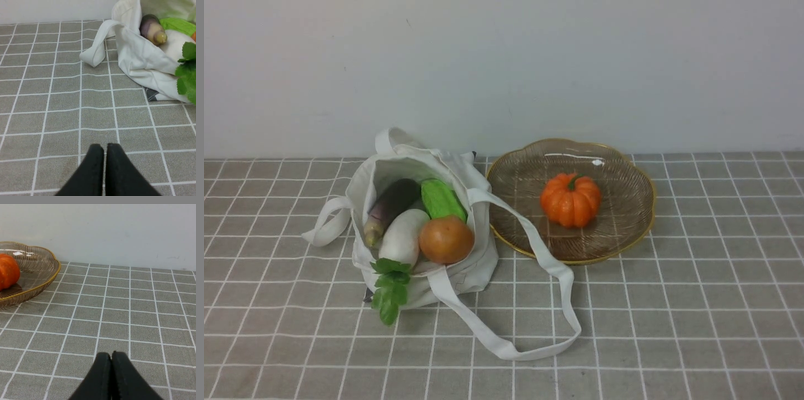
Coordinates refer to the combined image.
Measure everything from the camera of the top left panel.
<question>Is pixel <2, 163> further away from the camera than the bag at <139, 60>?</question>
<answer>no</answer>
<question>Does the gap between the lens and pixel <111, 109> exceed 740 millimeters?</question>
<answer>no</answer>
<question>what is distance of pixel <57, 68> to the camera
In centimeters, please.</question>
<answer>Depth: 41.8 centimeters.</answer>
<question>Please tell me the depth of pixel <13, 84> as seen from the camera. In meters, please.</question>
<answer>Estimated at 0.389 meters.</answer>
